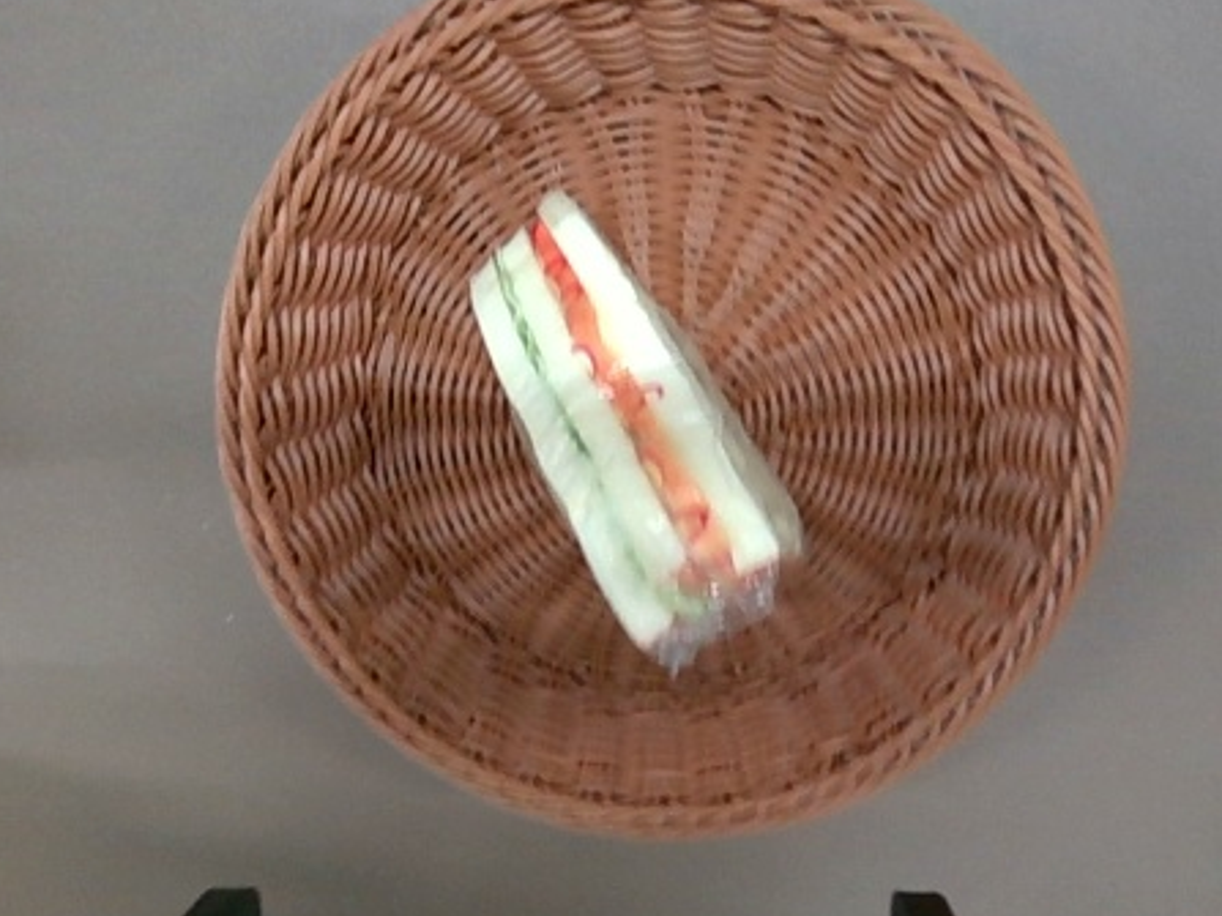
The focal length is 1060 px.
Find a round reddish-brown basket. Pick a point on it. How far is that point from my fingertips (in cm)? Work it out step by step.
Where the fingertips would meet: pixel (584, 906), depth ≈ 16.3 cm
Round reddish-brown basket: pixel (362, 225), depth ≈ 34.4 cm
Forward = object depth - fingertip depth = 34.4 - 16.3 = 18.1 cm
Right of the fingertips ≈ -8.6 cm
Down from the fingertips ≈ -16.3 cm
Total distance = √(forward² + right² + down²) = √(18.1² + (-8.6)² + (-16.3)²) = 25.8 cm
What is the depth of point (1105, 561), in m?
0.41
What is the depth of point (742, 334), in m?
0.37
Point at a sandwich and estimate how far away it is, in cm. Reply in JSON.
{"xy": [621, 430], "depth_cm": 29.7}
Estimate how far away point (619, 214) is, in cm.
35.9
